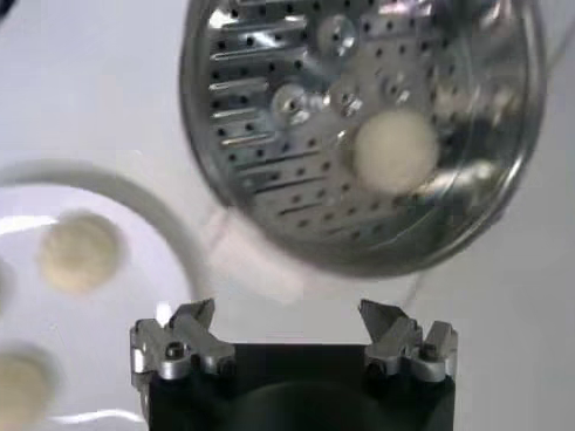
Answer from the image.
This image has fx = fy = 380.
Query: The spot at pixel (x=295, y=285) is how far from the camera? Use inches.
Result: Roughly 19.5 in.
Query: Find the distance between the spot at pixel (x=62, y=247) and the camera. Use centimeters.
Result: Roughly 40.8 cm.
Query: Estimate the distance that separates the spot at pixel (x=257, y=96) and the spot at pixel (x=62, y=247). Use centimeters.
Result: Roughly 27.3 cm.
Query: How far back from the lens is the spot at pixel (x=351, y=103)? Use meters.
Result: Roughly 0.347 m.
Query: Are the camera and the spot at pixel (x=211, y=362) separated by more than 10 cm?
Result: Yep.
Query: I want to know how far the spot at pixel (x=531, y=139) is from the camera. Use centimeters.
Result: Roughly 31.8 cm.
